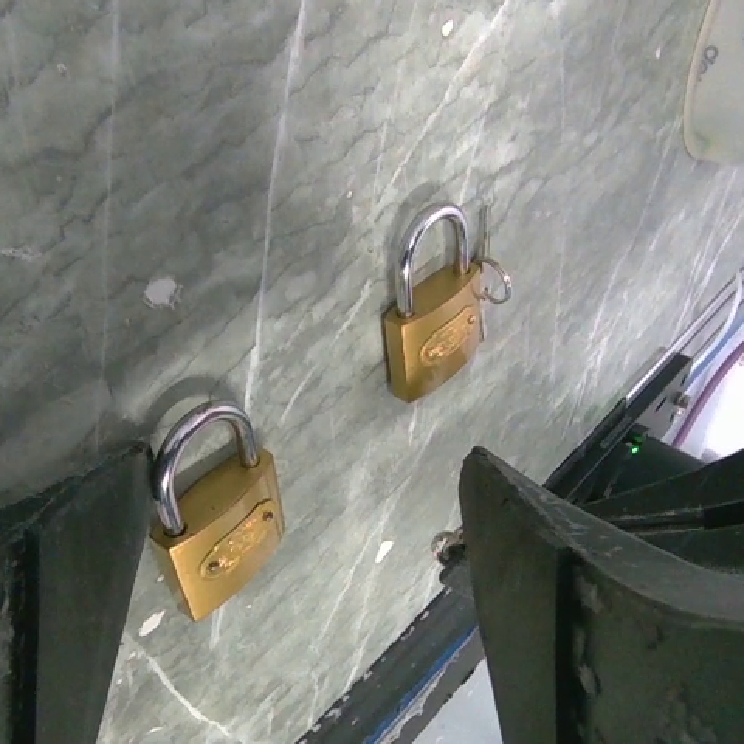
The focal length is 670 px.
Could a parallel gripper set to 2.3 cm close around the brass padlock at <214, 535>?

No

